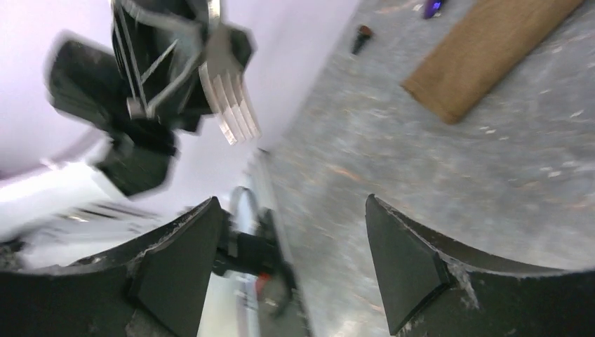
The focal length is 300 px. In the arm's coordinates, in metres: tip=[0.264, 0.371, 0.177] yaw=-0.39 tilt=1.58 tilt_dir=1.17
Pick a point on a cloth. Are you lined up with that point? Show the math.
Cloth: at (504, 26)
Spot straight below the gripper: (490, 272)
Gap right in the image ≈ 0.103 m
Gap up in the image ≈ 0.162 m
Image right, in the arm's axes = (cos(yaw), sin(yaw)) = (cos(-0.39), sin(-0.39)) = (0.925, -0.380)
Image up, in the arm's axes = (-sin(yaw), cos(yaw)) = (0.380, 0.925)
Move = gap right × image right + gap up × image up = 0.103 × (0.925, -0.380) + 0.162 × (0.380, 0.925) = (0.157, 0.111) m
Goal = tip + move = (0.264, 0.371) + (0.157, 0.111) = (0.421, 0.482) m
Distance to move = √(0.157² + 0.111²) = 0.192 m
Lined up (within 0.02 m)? 0.192 ≥ 0.02, so no
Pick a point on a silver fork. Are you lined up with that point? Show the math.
Silver fork: at (222, 69)
Spot straight below the gripper: (490, 272)
Gap right in the image ≈ 0.008 m, ignoring height (the point only appears left of the landing spot because of the viewpoint)
Gap up in the image ≈ 0.064 m
Image right, in the arm's axes = (cos(yaw), sin(yaw)) = (cos(-0.39), sin(-0.39)) = (0.925, -0.380)
Image up, in the arm's axes = (-sin(yaw), cos(yaw)) = (0.380, 0.925)
Move = gap right × image right + gap up × image up = 0.008 × (0.925, -0.380) + 0.064 × (0.380, 0.925) = (0.032, 0.056) m
Goal = tip + move = (0.264, 0.371) + (0.032, 0.056) = (0.296, 0.427) m
Distance to move = √(0.032² + 0.056²) = 0.064 m
Lined up (within 0.02 m)? 0.064 ≥ 0.02, so no
